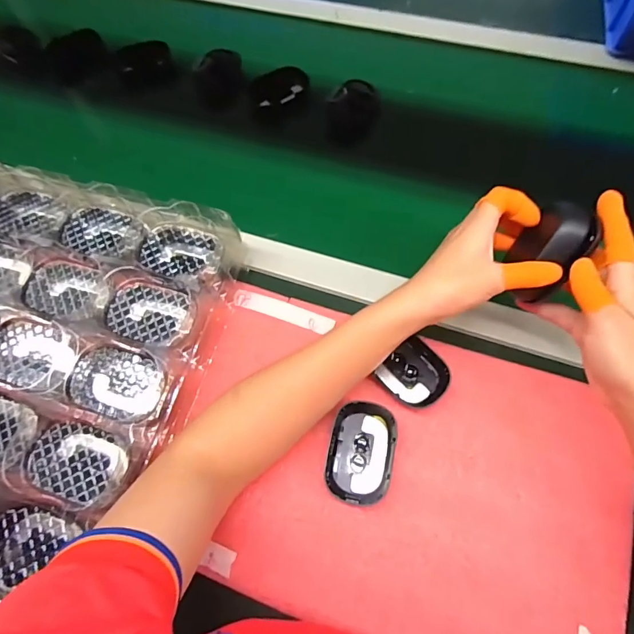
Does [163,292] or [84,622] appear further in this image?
[163,292]

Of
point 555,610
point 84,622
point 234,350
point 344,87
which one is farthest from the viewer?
point 344,87

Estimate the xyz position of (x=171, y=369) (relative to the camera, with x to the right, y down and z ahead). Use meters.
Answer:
(-0.133, 0.048, 0.392)

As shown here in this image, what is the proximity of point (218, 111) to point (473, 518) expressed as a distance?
590mm

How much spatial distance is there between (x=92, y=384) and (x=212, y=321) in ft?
0.409

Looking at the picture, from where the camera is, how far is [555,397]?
0.403 m

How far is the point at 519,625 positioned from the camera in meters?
0.344

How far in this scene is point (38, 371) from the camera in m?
0.409

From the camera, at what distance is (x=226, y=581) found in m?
0.365

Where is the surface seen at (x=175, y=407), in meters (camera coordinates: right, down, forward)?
(-0.135, 0.087, 0.410)

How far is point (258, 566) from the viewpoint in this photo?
371mm

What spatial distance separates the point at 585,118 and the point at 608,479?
1.538 ft

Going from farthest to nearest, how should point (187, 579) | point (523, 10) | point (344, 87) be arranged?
point (523, 10) > point (344, 87) > point (187, 579)

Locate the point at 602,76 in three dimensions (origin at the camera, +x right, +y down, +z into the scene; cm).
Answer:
(38.3, -32.2, 57.8)

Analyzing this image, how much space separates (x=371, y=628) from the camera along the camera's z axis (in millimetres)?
345

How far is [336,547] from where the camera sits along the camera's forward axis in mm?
373

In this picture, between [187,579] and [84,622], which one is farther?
[187,579]

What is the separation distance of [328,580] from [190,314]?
0.268m

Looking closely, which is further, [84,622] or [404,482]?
[404,482]

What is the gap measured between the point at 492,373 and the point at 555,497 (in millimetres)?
117

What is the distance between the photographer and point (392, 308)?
1.174 feet

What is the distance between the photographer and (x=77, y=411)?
0.378m

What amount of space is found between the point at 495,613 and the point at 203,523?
0.813ft
